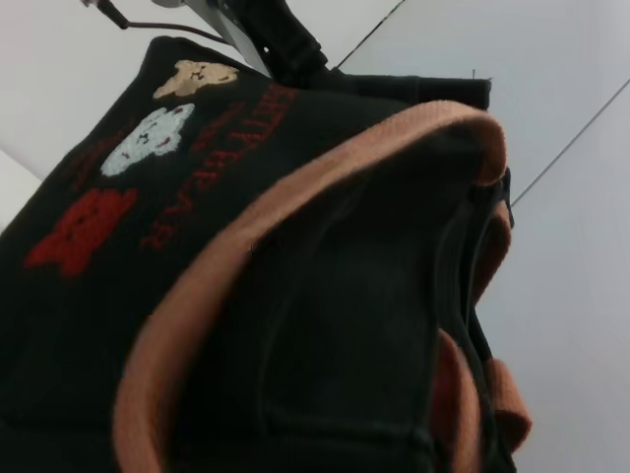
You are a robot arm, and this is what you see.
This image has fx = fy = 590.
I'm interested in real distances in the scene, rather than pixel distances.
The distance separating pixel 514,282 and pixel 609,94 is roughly 10.1 in.
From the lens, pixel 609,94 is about 26.8 in away.
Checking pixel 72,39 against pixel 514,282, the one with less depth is pixel 514,282.
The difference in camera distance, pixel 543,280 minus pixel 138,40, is -7.4 in.
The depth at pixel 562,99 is 27.8 in.
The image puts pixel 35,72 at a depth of 29.3 in.
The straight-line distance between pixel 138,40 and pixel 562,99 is 21.1 in.
